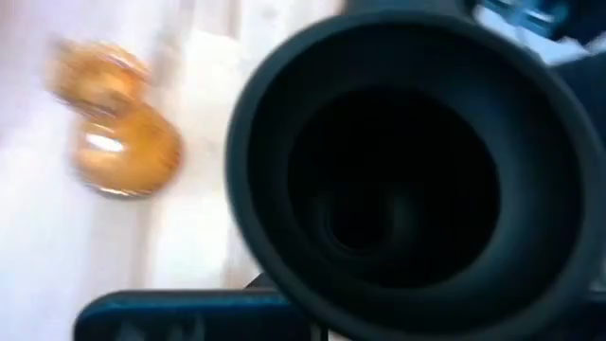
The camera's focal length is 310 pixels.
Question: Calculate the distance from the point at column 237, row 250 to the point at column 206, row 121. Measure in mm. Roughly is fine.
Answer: 109 millimeters

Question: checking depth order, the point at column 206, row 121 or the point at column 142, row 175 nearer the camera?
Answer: the point at column 142, row 175

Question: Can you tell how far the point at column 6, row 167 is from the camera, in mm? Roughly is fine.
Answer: 196 millimeters

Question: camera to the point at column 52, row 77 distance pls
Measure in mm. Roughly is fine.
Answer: 224 millimeters

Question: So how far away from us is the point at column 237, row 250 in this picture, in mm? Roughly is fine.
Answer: 229 millimeters

